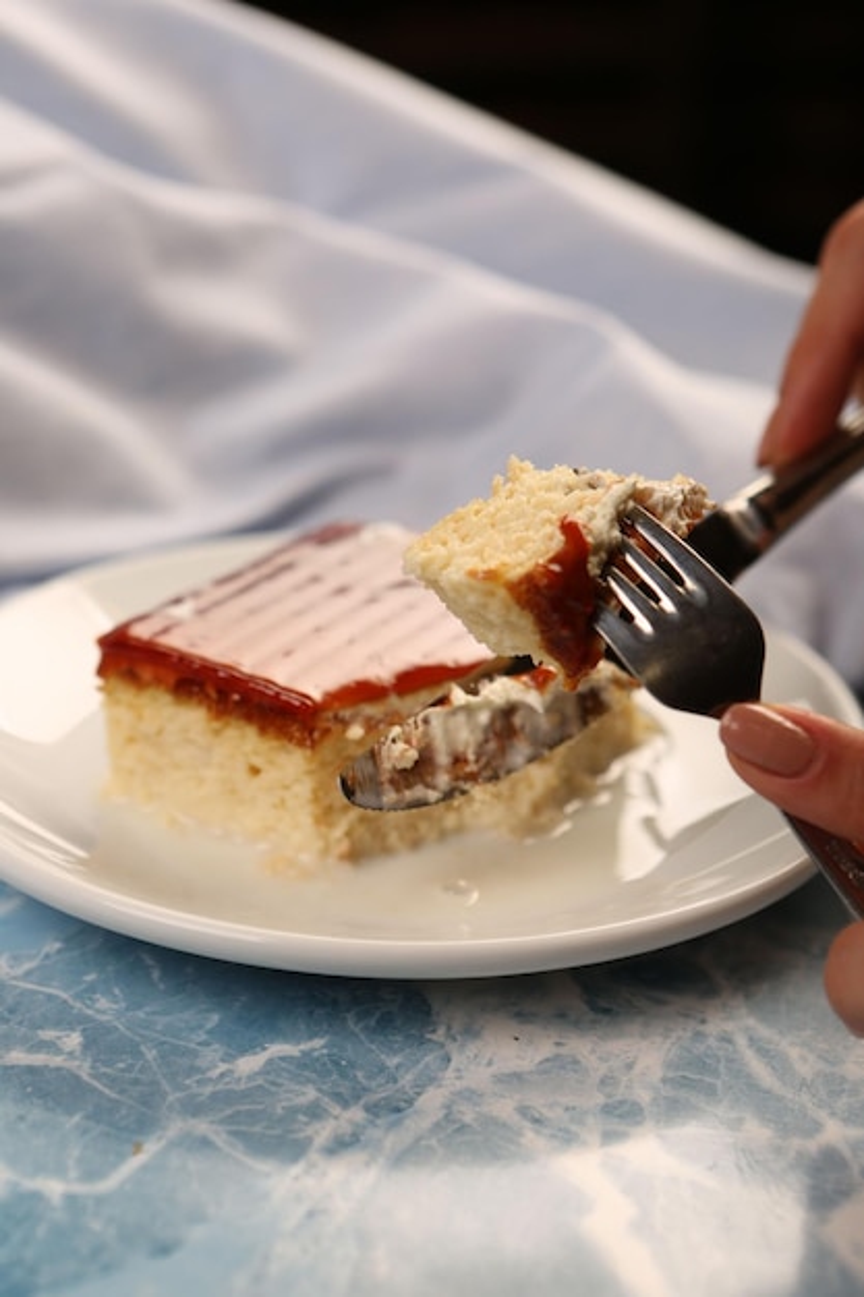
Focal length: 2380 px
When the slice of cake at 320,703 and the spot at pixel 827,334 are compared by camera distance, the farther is the spot at pixel 827,334.
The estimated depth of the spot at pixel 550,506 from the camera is 38.7 cm.
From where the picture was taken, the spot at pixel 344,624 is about 45.2 cm away.
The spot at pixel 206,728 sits 44.3 cm from the camera.
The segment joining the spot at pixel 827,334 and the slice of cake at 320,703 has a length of 15.4 cm.
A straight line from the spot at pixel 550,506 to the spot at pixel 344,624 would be 7.6 cm long.
